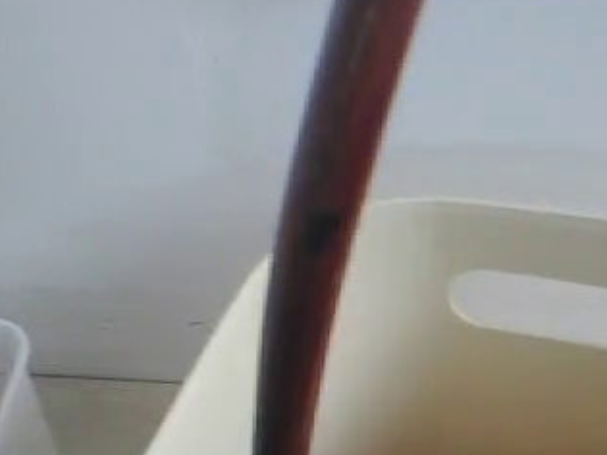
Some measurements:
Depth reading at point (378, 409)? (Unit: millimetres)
About 357 millimetres.
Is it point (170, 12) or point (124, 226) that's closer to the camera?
Point (170, 12).
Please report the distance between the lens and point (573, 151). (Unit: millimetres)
About 294 millimetres.
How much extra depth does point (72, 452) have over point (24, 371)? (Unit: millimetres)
About 75 millimetres.
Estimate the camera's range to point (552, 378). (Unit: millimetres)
About 325 millimetres.
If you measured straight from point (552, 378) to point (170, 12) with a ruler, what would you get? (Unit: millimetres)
About 174 millimetres.
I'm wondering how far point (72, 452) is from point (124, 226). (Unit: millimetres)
About 115 millimetres.
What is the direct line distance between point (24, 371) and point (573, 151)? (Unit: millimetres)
About 199 millimetres.
